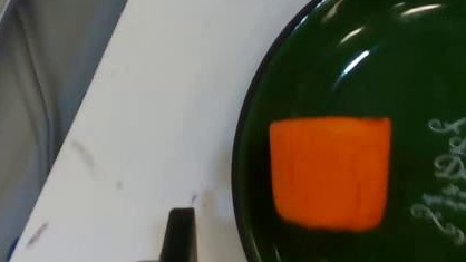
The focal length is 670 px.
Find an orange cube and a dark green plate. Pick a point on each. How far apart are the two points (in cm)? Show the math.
Orange cube: pixel (329, 172), depth: about 30.2 cm
Dark green plate: pixel (465, 31), depth: about 34.8 cm
Difference across the image: about 10.3 cm
Depth difference = 34.8 - 30.2 = 4.6 cm
Straight-line distance = sqrt(difference across the image^2 + depth difference^2) = sqrt(10.3^2 + 4.6^2) = 11.3 cm
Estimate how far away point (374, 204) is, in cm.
30.4
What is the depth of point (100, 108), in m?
0.409
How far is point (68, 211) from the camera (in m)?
0.402
